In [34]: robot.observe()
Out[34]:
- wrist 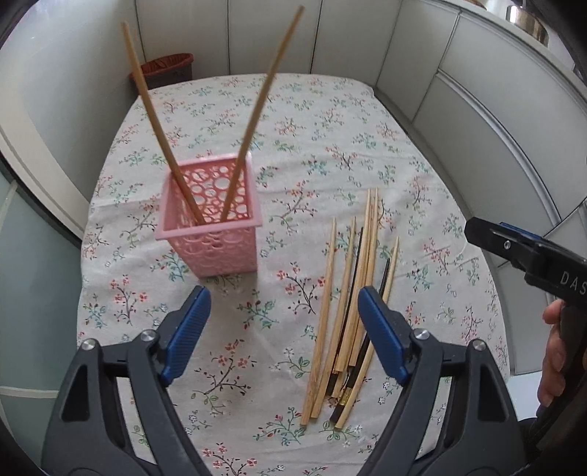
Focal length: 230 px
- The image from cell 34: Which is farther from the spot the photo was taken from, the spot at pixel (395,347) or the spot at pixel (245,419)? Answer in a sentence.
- Of the spot at pixel (395,347) and the spot at pixel (245,419), the more distant from the viewpoint is the spot at pixel (245,419).
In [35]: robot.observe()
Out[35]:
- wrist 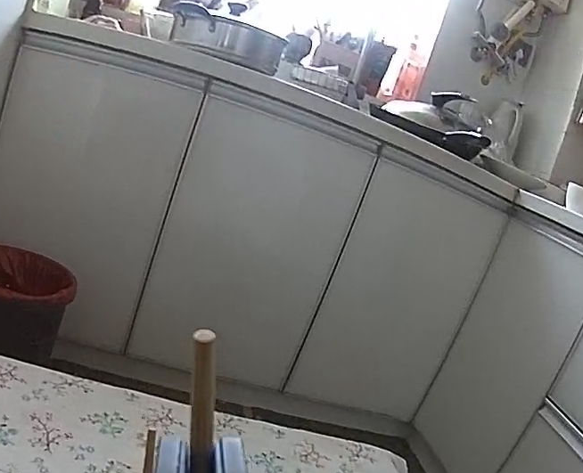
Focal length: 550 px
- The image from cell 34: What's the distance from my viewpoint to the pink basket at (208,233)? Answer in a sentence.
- Looking through the camera, the pink basket at (208,233) is about 0.157 meters away.
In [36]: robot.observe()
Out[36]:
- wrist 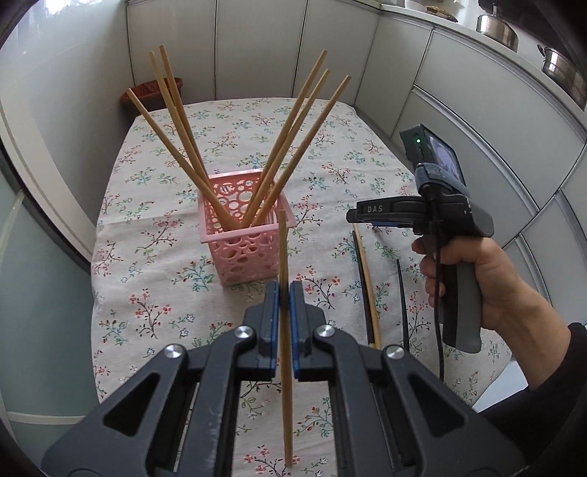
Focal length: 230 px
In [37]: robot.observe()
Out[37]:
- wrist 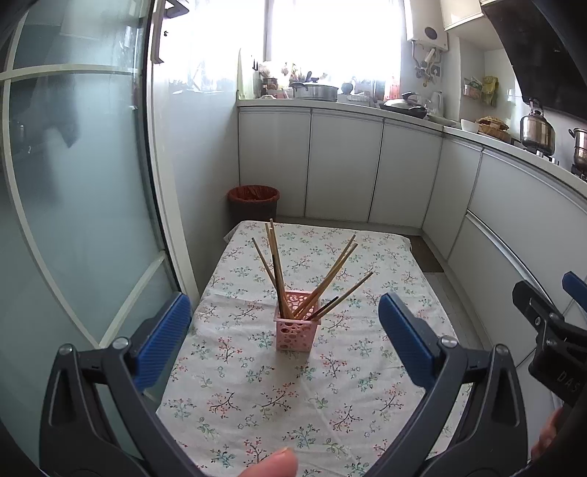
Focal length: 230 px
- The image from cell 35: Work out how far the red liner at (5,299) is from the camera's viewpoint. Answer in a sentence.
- The red liner at (5,299) has a depth from the camera of 0.798 meters.
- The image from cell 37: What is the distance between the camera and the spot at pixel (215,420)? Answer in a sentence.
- The spot at pixel (215,420) lies at roughly 0.250 meters from the camera.
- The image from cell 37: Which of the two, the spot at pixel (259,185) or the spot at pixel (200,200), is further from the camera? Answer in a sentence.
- Measured from the camera, the farther of the spot at pixel (259,185) and the spot at pixel (200,200) is the spot at pixel (259,185).
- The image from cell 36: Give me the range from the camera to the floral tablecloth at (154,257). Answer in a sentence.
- The camera sees the floral tablecloth at (154,257) at a depth of 0.249 meters.
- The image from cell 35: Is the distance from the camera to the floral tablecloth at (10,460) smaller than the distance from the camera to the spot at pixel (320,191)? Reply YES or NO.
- YES.
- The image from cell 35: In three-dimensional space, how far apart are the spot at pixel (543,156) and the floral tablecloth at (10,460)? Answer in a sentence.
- As the crow flies, the spot at pixel (543,156) to the floral tablecloth at (10,460) is 1.693 meters.
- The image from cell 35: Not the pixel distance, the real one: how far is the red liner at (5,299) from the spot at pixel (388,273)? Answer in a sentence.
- The distance from the red liner at (5,299) to the spot at pixel (388,273) is 0.845 meters.
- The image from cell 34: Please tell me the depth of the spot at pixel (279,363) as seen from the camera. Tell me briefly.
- The spot at pixel (279,363) sits 0.189 meters from the camera.
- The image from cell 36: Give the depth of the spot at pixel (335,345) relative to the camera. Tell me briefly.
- The depth of the spot at pixel (335,345) is 0.070 meters.
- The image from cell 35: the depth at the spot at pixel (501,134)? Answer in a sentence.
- In camera coordinates, the spot at pixel (501,134) has a depth of 1.697 meters.
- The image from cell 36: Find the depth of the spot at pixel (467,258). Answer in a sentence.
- The camera sees the spot at pixel (467,258) at a depth of 0.138 meters.
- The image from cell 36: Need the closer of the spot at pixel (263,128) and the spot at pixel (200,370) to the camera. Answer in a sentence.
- Of the two, the spot at pixel (263,128) and the spot at pixel (200,370), the one nearest the camera is the spot at pixel (200,370).
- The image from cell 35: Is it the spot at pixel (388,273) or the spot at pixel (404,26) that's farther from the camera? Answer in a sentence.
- Of the spot at pixel (388,273) and the spot at pixel (404,26), the one with the larger depth is the spot at pixel (404,26).
